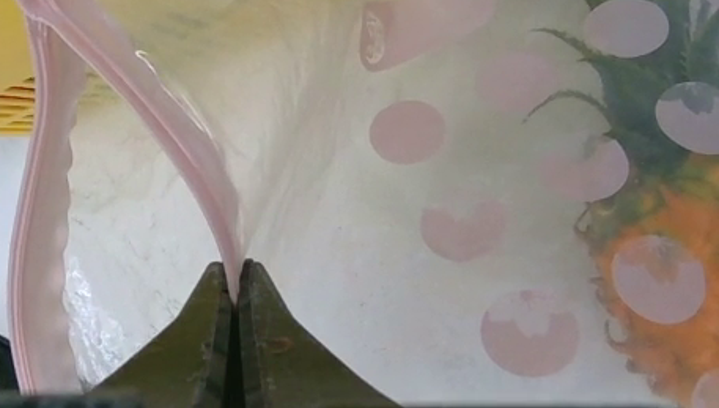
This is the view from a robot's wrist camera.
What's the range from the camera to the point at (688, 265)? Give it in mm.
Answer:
267 mm
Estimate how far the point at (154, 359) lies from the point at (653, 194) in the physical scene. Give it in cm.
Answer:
23.2 cm
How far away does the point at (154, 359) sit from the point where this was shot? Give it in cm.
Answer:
8.7 cm
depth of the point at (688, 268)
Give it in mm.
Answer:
267 mm
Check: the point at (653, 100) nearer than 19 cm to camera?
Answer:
no
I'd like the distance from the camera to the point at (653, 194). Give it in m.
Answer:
0.274 m
